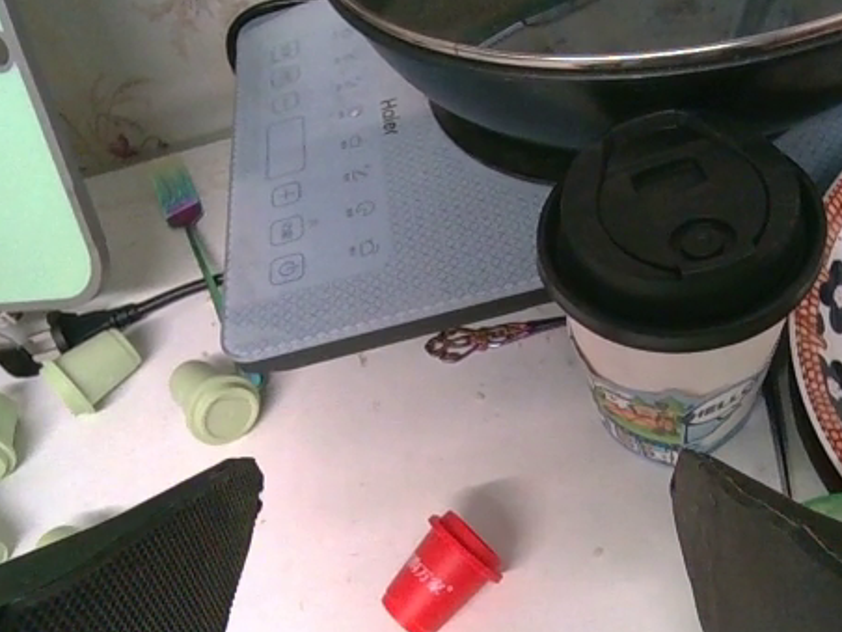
**Question:** Sweeping a sheet leftward across the whole view, which ends up covered first: the single red capsule at [438, 577] or the lidded cup?
**Answer:** the lidded cup

**Question:** Were this image turned on its side clockwise, would the lidded cup be shown below or above the single red capsule at [438, 577]?
**Answer:** below

**Question:** Turn the image a quarter turn counterclockwise. Which of the lidded cup or the single red capsule at [438, 577] would then be further right?
**Answer:** the single red capsule

